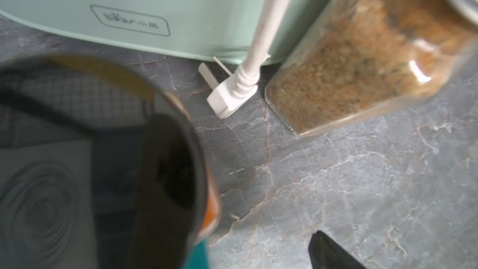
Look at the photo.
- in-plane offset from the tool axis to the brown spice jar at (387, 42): Right: 5.4 cm and up: 8.7 cm
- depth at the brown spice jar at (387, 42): 6.0 cm
